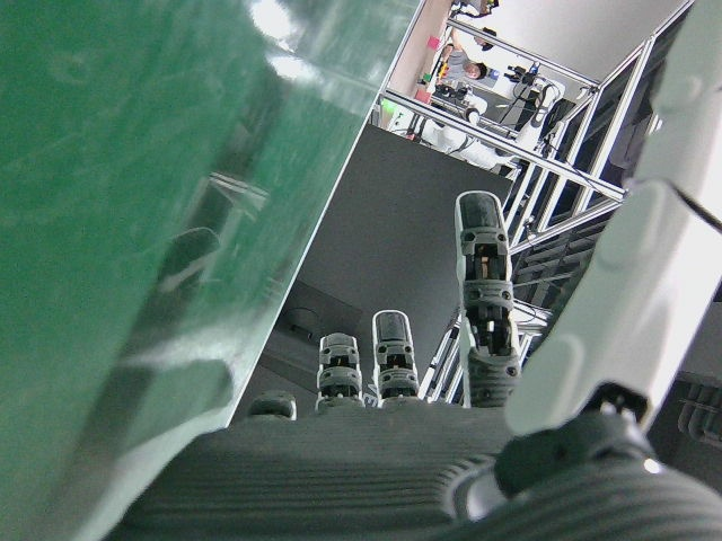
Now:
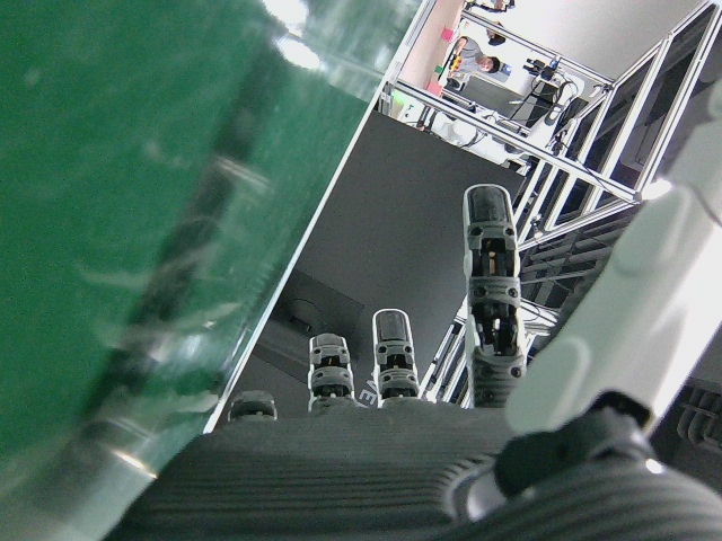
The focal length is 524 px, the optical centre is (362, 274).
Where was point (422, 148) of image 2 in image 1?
[414, 157]
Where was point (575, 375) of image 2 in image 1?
moved
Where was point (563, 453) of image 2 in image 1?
on the gripper
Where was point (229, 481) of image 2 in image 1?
on the gripper
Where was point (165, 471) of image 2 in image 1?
on the gripper
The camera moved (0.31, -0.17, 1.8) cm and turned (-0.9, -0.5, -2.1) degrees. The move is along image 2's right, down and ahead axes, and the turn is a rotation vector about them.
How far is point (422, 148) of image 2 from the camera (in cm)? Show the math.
In image 1: (414, 157)
Lens distortion: small
Corrected for the turn = (414, 157) rotated by (0.9, 0.5, 2.1) degrees = (423, 150)
Parallax in y = 150 - 148 = 2 px, too small to triangulate
Depth by eye ≈ 57.5 cm
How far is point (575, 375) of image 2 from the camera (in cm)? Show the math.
In image 1: it moved, so can't triangulate
Depth by eye ≈ 7.1 cm
